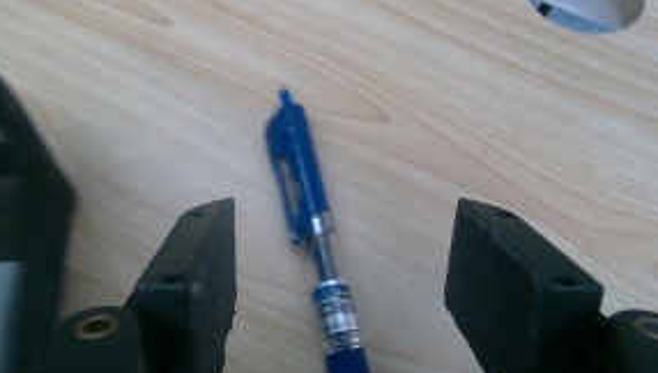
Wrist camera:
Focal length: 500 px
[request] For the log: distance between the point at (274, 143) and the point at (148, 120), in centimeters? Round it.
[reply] I get 5 cm.
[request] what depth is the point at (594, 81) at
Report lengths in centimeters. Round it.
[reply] It's about 20 cm away.
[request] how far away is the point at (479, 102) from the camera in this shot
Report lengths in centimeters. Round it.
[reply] Looks like 19 cm.
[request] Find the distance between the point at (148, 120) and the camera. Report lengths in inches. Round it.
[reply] 7 in from the camera.
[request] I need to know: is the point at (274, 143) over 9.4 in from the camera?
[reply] nope
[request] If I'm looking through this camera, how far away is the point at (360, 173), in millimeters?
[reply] It's 176 mm away.
